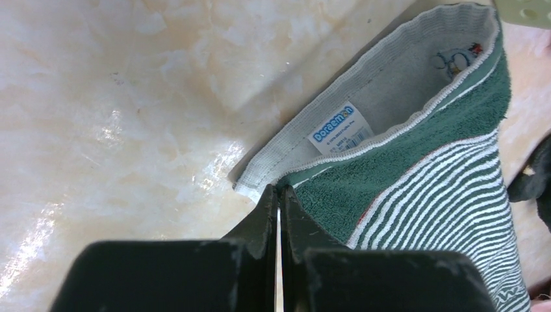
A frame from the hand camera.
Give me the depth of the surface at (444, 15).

From where the picture was taken, the surface at (444, 15) is about 166 millimetres away.

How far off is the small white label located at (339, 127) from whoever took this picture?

The picture puts the small white label located at (339, 127) at a depth of 178 millimetres.

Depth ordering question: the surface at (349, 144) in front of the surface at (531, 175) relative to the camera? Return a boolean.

True

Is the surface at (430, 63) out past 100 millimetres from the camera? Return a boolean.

True

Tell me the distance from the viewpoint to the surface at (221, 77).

By my estimate, the surface at (221, 77) is 146 millimetres from the camera.

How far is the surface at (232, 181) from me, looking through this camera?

The distance from the camera to the surface at (232, 181) comes out to 181 millimetres.

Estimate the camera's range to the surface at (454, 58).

From where the picture was taken, the surface at (454, 58) is about 168 millimetres away.

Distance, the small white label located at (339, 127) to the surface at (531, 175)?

The actual distance between the small white label located at (339, 127) and the surface at (531, 175) is close to 287 millimetres.

